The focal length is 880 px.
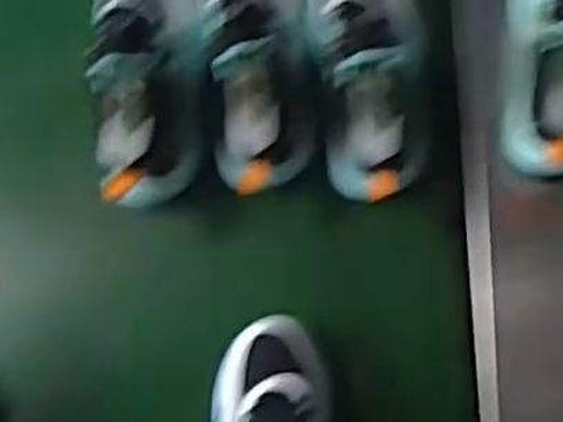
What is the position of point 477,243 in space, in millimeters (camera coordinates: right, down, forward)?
(161, 26, 710)

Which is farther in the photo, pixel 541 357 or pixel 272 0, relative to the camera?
pixel 272 0

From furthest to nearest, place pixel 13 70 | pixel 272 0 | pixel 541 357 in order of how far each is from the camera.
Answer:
pixel 13 70 > pixel 272 0 > pixel 541 357

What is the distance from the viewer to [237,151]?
0.71 meters

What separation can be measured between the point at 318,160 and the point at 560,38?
0.740ft

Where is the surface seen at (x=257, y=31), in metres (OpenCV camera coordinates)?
(-0.019, -0.148, 0.748)

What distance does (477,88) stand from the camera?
0.74 metres

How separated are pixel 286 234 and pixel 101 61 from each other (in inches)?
7.91

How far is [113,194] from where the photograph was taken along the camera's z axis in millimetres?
670

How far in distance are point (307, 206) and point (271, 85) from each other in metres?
0.12

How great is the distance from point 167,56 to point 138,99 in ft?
0.31

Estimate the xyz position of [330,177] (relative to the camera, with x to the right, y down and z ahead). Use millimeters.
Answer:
(43, -28, 754)

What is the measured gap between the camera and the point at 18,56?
0.95 m

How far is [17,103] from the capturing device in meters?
0.96

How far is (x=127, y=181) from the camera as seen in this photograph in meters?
0.68

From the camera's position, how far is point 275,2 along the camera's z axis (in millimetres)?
765

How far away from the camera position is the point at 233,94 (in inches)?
27.31

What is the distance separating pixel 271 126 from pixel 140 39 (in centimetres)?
12.0

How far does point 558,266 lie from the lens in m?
0.69

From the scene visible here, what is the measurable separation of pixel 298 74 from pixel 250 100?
85 millimetres

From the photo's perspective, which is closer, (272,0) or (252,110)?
(252,110)

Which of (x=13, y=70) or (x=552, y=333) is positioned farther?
(x=13, y=70)

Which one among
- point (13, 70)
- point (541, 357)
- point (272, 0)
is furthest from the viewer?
point (13, 70)
